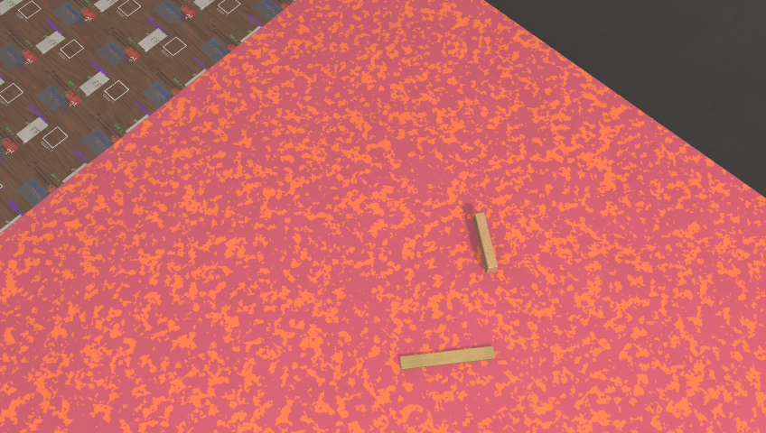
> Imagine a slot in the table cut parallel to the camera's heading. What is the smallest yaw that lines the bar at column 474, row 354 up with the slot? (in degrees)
84
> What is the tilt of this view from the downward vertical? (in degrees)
25
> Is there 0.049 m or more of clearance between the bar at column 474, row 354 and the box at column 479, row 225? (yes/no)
yes
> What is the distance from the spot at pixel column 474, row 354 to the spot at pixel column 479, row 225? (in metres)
0.133
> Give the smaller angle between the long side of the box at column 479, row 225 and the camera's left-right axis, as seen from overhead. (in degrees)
80
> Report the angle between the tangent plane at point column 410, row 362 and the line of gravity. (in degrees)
90
